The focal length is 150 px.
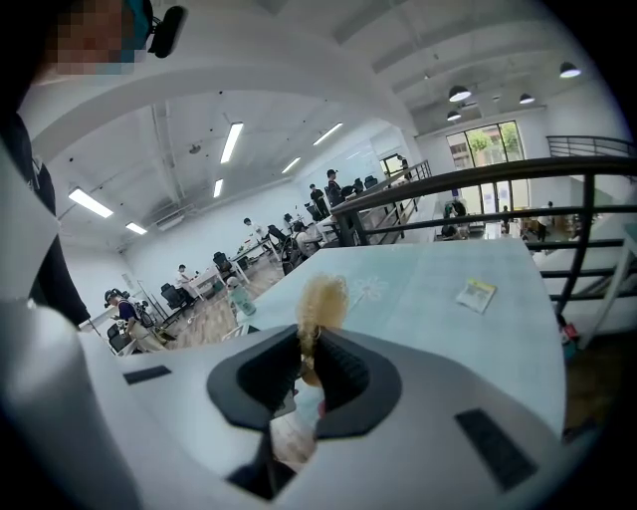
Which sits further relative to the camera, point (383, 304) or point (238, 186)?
point (238, 186)

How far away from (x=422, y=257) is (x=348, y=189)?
3.539 ft

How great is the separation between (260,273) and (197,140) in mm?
3695

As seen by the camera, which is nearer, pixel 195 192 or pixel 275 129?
pixel 275 129

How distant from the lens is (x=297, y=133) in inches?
167.57

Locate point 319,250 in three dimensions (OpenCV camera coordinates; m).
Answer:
(0.068, -0.029, 1.176)

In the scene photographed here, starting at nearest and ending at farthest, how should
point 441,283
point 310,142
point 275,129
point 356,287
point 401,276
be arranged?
point 441,283 < point 401,276 < point 356,287 < point 275,129 < point 310,142

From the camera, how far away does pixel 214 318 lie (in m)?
2.712

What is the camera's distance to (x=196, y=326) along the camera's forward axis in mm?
2672

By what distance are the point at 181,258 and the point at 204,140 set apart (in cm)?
378.8

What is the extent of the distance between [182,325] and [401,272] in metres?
4.832

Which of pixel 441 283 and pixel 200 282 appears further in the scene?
pixel 200 282

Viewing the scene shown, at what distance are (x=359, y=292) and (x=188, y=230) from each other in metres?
5.902

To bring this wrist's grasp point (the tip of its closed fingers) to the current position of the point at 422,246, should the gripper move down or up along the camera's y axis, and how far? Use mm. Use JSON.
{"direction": "up", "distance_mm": 88}

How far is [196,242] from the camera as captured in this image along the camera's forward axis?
4.496m

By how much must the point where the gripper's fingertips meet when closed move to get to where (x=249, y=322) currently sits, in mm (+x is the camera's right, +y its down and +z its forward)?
(-302, 287, 577)

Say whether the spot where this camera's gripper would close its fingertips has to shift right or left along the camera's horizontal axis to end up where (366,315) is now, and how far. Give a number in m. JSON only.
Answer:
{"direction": "right", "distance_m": 0.179}

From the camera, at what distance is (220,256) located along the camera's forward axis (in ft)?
16.240

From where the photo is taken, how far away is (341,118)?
156.50 inches

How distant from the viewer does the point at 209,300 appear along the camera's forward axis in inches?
153.73

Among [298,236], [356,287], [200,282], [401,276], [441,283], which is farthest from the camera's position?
[200,282]

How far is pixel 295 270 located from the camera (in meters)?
1.028

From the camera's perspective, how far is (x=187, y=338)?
7.596ft

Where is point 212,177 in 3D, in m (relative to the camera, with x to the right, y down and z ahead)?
(-3.280, -2.543, 4.167)

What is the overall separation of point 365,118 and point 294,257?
5.191 metres

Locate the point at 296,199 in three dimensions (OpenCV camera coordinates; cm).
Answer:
(-65.5, -235.8, 627.5)

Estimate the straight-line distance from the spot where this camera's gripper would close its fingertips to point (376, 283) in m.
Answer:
0.508
